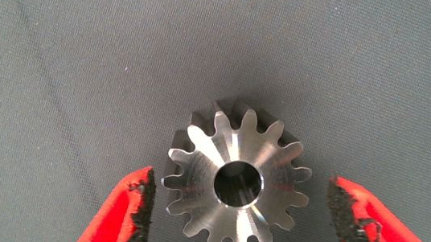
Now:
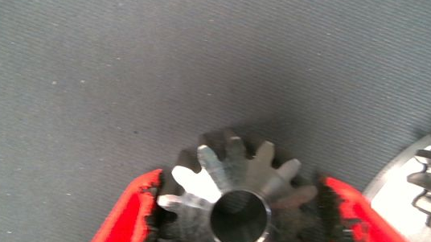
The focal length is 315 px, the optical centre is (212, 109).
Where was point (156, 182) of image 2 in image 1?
on the gripper
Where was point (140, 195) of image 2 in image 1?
on the gripper
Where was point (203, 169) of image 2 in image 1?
moved
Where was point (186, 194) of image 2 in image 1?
moved
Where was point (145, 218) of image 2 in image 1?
on the gripper
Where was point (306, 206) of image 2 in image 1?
on the gripper
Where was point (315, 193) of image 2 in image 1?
on the gripper
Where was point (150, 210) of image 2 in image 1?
on the gripper
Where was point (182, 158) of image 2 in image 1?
on the gripper
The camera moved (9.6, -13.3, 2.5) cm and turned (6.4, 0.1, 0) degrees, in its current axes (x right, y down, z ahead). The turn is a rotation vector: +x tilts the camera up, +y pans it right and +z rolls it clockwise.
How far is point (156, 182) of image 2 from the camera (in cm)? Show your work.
Match in image 1: it moves with the camera, so can't triangulate
Depth by eye: about 9.0 cm
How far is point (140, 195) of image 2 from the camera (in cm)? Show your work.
Match in image 1: it moves with the camera, so can't triangulate
Depth by eye: about 8.2 cm
